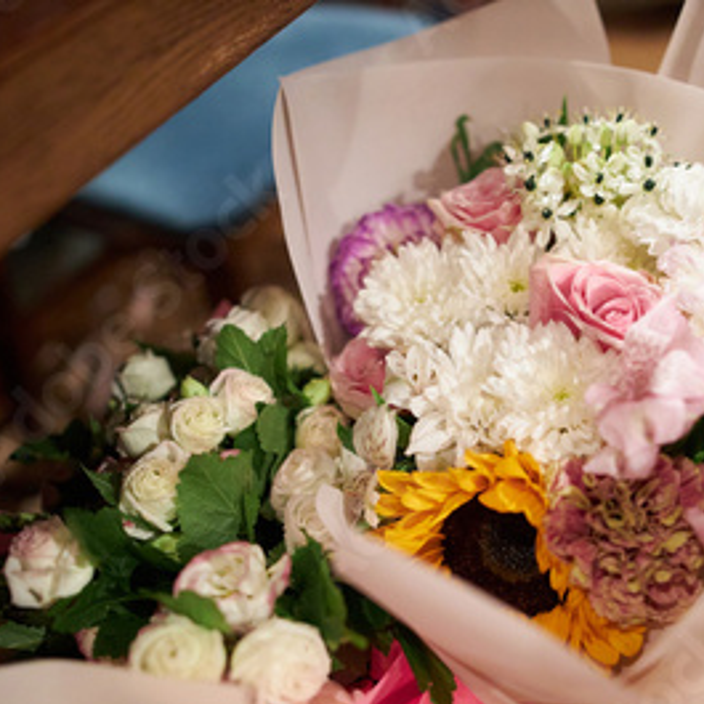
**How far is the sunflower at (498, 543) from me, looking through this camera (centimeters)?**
Around 55.9 centimeters.

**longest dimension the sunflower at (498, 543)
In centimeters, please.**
Around 14.2 centimeters.

